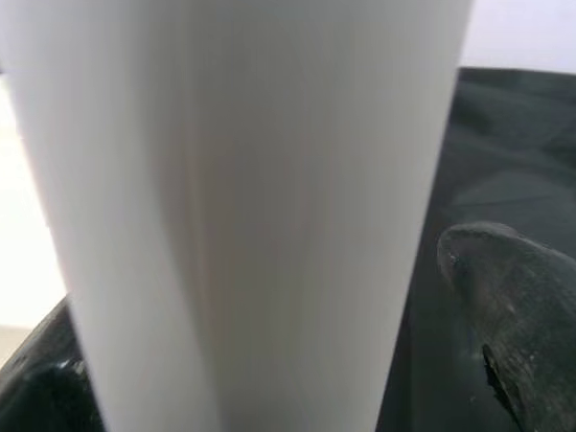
<question>Quick one: depth of pixel column 259, row 133?</question>
<answer>7.2 centimetres</answer>
<question>distance from camera to pixel column 27, row 401?</question>
<answer>5.9 centimetres</answer>
<question>Please verify whether the lens is less than 5 centimetres from pixel column 43, row 404.</question>
<answer>no</answer>
<question>How far back from the lens is pixel column 506, row 346?</question>
<answer>7.0 centimetres</answer>
<question>What's the distance to pixel column 489, row 326 from the camera position?</question>
<answer>7.4 centimetres</answer>
<question>Please report the distance between the lens and pixel column 522, row 334.</question>
<answer>6.9 centimetres</answer>
